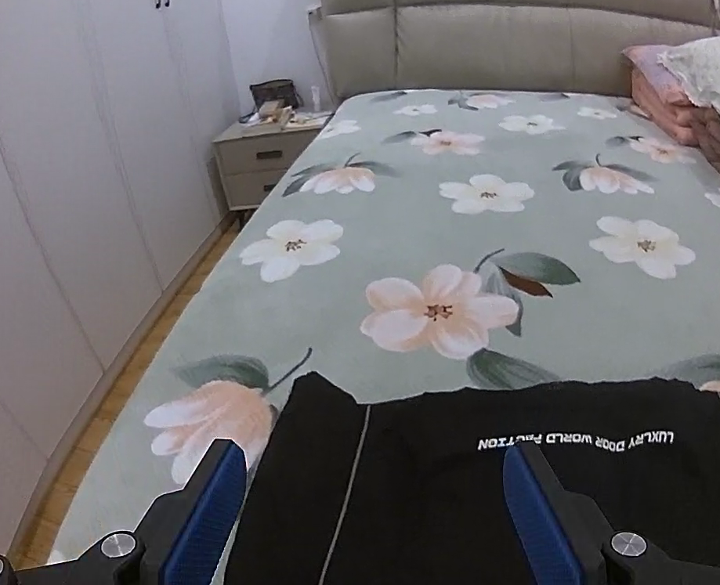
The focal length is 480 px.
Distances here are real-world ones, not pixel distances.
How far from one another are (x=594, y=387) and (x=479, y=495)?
0.502 ft

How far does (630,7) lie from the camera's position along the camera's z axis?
144.7 centimetres

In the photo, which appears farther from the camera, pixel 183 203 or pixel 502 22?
pixel 183 203

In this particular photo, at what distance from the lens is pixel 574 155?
1116 mm

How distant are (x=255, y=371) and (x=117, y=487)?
23.2 cm

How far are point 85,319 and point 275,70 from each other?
144.2 centimetres

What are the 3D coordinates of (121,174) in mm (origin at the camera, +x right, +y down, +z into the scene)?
(-806, -405, 1465)

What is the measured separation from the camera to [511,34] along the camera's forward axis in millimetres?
1604

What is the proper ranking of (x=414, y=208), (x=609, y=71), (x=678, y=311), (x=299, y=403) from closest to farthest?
(x=299, y=403) < (x=678, y=311) < (x=414, y=208) < (x=609, y=71)

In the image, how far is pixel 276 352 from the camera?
25.23 inches

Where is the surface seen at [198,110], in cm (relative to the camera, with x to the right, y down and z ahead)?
(-69.0, -77.9, 189.2)

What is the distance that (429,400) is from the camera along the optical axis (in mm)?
425

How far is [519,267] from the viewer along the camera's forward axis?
735 millimetres

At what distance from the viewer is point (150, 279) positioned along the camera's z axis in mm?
1638

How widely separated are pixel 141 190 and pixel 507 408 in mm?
1552

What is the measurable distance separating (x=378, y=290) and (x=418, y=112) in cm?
101.1

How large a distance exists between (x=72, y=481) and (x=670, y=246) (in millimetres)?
1552

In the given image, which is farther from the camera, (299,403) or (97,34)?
(97,34)

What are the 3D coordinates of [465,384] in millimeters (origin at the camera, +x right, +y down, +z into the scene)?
(123, 107, 550)

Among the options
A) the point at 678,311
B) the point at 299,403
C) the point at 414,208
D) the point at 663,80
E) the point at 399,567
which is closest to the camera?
the point at 399,567

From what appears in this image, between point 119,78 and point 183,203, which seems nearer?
point 119,78

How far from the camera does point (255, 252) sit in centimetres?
86.9

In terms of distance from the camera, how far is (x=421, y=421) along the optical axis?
0.410m
